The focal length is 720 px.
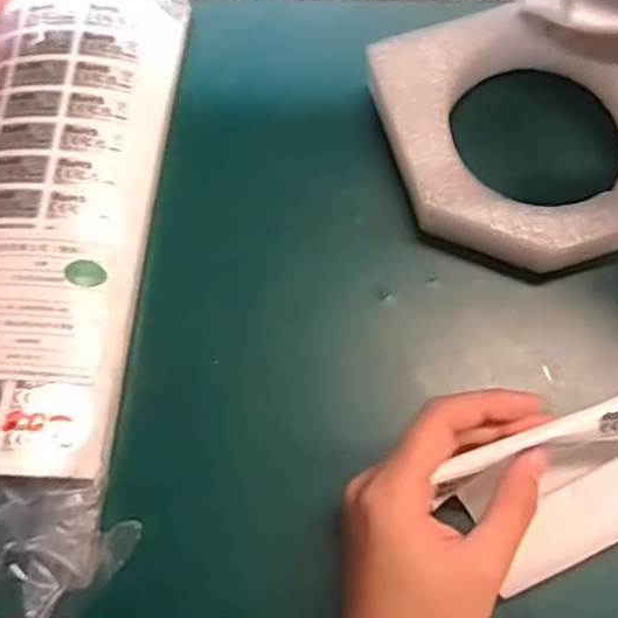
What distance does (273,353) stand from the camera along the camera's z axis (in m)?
0.474

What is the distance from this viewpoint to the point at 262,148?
0.464 metres

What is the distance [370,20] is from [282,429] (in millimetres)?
265

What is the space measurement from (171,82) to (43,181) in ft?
0.296

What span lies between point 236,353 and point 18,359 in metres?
0.143

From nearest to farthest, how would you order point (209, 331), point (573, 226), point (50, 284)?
point (573, 226)
point (50, 284)
point (209, 331)

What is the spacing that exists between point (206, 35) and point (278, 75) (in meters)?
0.048

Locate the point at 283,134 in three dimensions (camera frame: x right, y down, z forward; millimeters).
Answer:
(-15, -112, 464)

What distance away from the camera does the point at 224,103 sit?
453 millimetres

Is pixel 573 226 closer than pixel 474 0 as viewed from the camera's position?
Yes

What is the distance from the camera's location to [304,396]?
1.573 ft

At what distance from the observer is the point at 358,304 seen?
0.485 metres

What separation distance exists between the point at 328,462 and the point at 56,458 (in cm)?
18.6

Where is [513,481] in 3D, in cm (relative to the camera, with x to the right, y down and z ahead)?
(8.4, 7.0, 28.6)

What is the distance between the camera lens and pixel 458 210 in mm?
339

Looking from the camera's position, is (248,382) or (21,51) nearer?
(21,51)

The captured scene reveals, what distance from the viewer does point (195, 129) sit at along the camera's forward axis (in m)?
0.451

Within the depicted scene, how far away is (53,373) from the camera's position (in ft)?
1.165

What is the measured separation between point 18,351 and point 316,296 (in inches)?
7.47

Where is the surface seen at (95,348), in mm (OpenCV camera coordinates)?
(-101, 19, 365)

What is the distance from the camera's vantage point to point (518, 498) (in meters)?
0.285

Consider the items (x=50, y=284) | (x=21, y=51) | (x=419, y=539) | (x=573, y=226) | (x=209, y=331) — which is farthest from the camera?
(x=209, y=331)

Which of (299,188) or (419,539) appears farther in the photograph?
(299,188)
